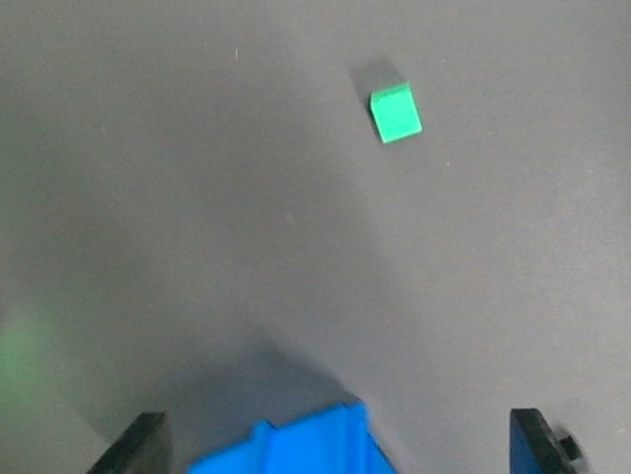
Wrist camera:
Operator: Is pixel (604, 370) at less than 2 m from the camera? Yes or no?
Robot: yes
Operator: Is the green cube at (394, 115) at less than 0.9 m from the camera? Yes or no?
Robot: yes
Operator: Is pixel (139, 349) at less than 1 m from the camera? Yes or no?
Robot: yes
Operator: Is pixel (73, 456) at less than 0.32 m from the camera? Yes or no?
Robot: no
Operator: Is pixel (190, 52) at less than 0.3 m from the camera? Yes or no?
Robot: no
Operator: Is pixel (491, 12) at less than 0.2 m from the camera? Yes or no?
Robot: no
